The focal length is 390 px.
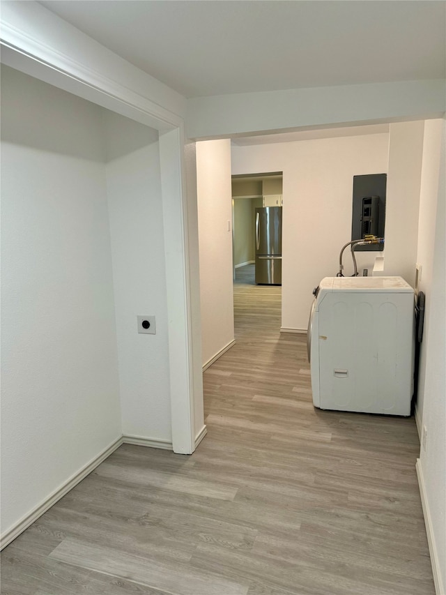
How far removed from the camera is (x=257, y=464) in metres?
2.45

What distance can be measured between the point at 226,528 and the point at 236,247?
34.2ft

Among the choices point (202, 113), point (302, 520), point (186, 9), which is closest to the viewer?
point (186, 9)

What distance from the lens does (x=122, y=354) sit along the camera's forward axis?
266 cm

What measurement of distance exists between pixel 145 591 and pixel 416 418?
2205mm

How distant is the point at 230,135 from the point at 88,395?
1782 millimetres

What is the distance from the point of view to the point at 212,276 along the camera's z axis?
13.8 ft

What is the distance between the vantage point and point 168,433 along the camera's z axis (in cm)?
266

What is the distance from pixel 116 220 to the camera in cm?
251

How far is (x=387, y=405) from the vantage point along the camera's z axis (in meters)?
2.99

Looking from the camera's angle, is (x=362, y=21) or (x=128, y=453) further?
(x=128, y=453)

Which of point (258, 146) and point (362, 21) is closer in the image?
point (362, 21)

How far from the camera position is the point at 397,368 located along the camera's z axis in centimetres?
290

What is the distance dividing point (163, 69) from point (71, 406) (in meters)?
1.85

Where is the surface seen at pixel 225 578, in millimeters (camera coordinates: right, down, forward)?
(10, 1175, 1644)

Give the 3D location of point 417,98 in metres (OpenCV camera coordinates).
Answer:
(0.99, -1.01, 2.00)

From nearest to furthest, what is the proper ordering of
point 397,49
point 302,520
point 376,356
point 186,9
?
point 186,9, point 397,49, point 302,520, point 376,356

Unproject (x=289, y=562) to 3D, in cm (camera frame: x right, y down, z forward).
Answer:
(29, 116, 172)

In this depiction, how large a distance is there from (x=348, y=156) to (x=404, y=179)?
167 cm

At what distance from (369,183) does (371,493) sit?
3748 mm

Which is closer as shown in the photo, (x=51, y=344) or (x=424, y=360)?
(x=51, y=344)

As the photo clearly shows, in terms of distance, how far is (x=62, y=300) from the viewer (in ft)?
7.06

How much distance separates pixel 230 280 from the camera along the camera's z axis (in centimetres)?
474
